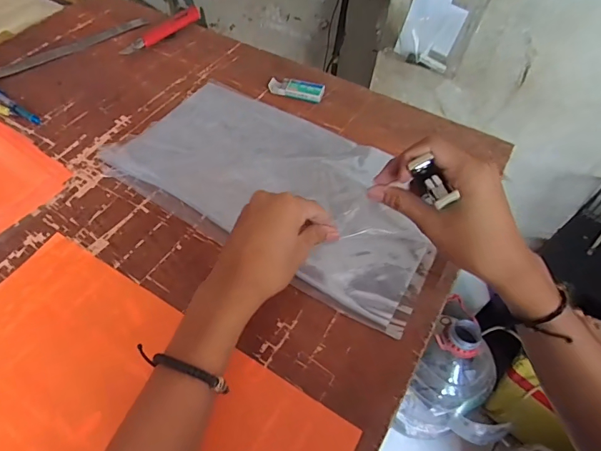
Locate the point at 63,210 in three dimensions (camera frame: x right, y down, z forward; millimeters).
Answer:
(-273, -18, 448)

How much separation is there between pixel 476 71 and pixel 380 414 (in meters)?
0.601

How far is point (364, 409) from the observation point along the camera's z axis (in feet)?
1.157

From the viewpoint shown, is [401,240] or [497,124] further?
[497,124]

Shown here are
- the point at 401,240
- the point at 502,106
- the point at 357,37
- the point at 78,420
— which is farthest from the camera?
the point at 357,37

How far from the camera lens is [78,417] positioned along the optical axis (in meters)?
0.322

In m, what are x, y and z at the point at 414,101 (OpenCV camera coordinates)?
(0.213, -0.238, 0.816)

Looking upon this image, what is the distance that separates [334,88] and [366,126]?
86mm

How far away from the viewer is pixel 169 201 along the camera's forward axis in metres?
0.465

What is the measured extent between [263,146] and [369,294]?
23.1 centimetres

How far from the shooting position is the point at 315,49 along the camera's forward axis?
110.6cm

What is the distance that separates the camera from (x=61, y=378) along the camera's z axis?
0.336 meters

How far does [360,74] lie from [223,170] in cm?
67.6

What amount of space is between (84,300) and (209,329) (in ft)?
0.575

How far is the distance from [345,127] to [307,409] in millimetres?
366

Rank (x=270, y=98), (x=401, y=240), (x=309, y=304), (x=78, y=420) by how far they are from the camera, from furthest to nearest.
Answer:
(x=270, y=98) → (x=401, y=240) → (x=309, y=304) → (x=78, y=420)

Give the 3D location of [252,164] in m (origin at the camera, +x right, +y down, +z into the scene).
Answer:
(-0.061, -0.077, 0.507)

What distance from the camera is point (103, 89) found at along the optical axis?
579 millimetres

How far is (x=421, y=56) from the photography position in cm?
73.1

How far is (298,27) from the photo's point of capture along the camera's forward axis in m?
1.096

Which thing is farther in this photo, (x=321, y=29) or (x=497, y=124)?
(x=321, y=29)

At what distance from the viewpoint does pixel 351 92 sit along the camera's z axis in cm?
61.4

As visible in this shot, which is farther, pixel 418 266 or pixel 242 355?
pixel 418 266
